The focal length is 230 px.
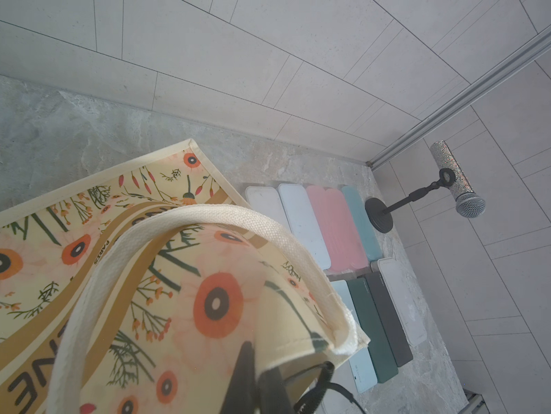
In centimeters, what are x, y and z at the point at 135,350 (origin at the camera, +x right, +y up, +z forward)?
(-9.0, -8.6, 13.6)

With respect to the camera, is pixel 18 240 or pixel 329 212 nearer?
pixel 18 240

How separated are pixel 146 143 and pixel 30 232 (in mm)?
222

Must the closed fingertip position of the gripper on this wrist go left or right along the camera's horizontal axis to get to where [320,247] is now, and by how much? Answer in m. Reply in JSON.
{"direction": "right", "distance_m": 0.106}

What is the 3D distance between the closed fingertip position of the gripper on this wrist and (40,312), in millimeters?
315

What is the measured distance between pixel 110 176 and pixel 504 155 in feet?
3.10

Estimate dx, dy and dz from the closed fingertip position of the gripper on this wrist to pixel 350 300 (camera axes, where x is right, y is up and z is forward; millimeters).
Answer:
(171, -141, 427)

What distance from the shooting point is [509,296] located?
657 millimetres

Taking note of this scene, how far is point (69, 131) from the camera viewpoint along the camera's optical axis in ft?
1.17

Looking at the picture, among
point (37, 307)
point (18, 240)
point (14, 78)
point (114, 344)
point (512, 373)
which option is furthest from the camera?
point (512, 373)

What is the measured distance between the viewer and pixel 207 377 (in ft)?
0.39

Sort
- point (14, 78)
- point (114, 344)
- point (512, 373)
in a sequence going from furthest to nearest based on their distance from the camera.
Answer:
point (512, 373), point (14, 78), point (114, 344)

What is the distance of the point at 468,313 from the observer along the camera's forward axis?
0.72m

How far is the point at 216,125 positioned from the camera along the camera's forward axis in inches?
22.09

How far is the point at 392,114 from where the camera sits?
0.72 meters

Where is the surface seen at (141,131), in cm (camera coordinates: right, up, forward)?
(-25.9, 13.5, 42.9)

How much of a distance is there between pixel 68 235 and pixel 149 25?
1.056 feet

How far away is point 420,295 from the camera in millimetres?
730

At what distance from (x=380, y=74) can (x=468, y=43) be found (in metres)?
0.20

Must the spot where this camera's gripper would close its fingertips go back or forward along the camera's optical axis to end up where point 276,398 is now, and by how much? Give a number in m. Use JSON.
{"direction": "back", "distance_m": 0.027}

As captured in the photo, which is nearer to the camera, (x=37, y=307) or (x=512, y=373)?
(x=37, y=307)

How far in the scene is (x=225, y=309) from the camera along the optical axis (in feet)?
0.44

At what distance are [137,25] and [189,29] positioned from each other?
7.7cm

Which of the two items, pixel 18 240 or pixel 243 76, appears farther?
pixel 243 76

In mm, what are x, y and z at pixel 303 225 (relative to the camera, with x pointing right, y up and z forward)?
(59, -40, 527)

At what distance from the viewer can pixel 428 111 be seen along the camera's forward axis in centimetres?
76.5

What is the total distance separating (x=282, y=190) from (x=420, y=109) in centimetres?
52.0
